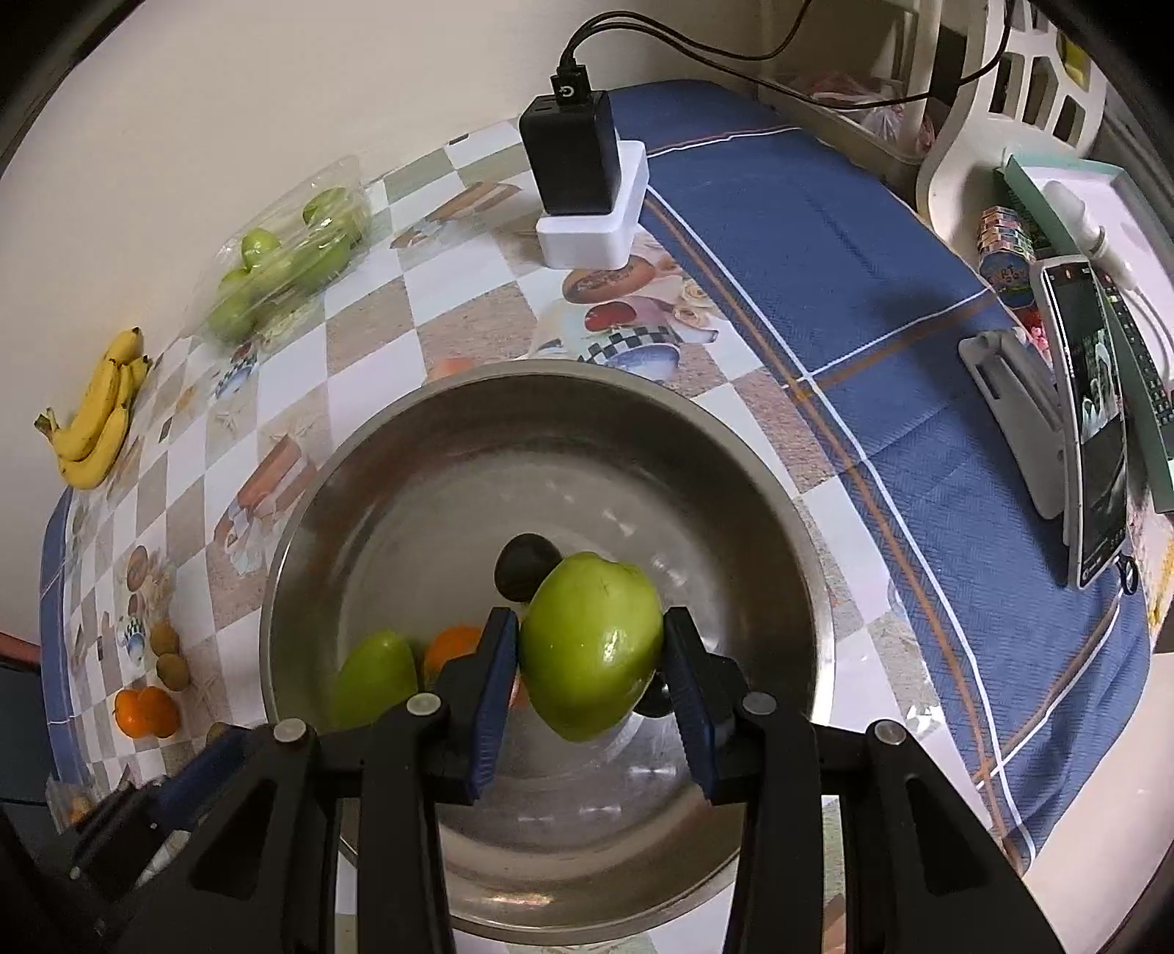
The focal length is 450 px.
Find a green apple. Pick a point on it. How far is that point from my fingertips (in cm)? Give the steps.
Where the fingertips would meet: at (588, 629), depth ≈ 12.9 cm
Green apple: at (591, 646), depth ≈ 10.4 cm
Ahead = object depth − fingertip depth = 10.4 − 12.9 = -2.5 cm
Right of the fingertips ≈ 0.0 cm
Down from the fingertips ≈ -0.3 cm
Straight-line distance = √(ahead² + right² + down²) = √((-2.5)² + 0.0² + (-0.3)²) = 2.5 cm
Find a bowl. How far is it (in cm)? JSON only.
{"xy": [412, 434], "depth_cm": 19.2}
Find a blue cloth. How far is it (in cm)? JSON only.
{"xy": [880, 309], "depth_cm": 19.6}
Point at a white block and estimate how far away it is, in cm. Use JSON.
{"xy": [590, 242], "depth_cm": 21.6}
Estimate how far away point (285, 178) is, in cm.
28.0
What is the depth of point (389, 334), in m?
0.246
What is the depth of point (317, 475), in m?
0.184
